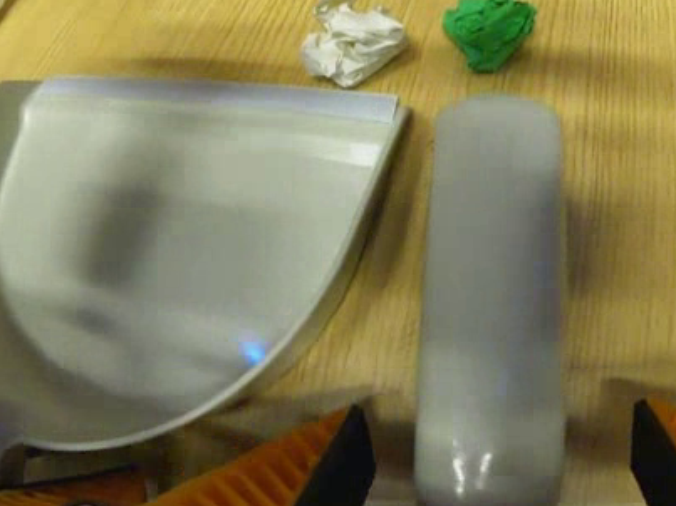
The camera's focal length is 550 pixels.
<question>What distance separates the spot at pixel (363, 304) from the camera?
Options: 1139 millimetres | 624 millimetres | 342 millimetres | 187 millimetres</question>
<answer>187 millimetres</answer>
<question>Say which is more distant from the camera: the spot at pixel (83, 37) or the spot at pixel (343, 200).
Options: the spot at pixel (83, 37) | the spot at pixel (343, 200)</question>
<answer>the spot at pixel (83, 37)</answer>
<question>Check which of the spot at pixel (614, 364) and the spot at pixel (608, 96) is farther from the camera.
Options: the spot at pixel (608, 96) | the spot at pixel (614, 364)</question>
<answer>the spot at pixel (608, 96)</answer>
